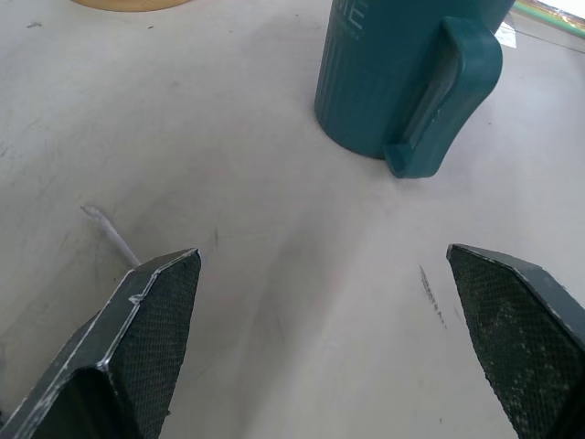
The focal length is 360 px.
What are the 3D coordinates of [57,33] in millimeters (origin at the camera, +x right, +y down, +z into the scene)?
(-134, -108, 207)

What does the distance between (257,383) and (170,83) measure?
160 millimetres

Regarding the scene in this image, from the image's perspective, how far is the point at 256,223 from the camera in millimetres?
154

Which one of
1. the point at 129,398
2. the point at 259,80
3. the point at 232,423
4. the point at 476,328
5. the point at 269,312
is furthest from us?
the point at 259,80

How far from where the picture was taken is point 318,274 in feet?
0.47

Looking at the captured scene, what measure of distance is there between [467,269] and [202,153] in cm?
12.6

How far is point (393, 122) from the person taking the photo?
0.17m

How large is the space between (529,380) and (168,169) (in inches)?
5.82

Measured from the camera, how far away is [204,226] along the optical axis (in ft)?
0.49

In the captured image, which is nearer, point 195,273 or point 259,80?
point 195,273

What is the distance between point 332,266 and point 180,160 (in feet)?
0.28

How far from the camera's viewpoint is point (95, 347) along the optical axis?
5.8cm

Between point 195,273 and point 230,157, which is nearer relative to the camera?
point 195,273

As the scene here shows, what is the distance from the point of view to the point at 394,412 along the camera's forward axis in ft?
0.38

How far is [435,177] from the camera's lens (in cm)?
18.2

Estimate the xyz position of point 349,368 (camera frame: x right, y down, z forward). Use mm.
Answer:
(21, 51, 123)

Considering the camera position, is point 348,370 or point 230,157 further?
point 230,157

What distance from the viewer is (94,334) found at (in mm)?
61

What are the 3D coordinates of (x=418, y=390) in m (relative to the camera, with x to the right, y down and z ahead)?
(0.044, 0.058, 0.121)

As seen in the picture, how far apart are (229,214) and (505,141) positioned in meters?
0.16

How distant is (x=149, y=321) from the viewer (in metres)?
0.07

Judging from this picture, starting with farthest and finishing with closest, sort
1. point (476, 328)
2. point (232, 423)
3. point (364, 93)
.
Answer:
point (364, 93)
point (232, 423)
point (476, 328)

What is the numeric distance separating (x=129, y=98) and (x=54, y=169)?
0.06 metres
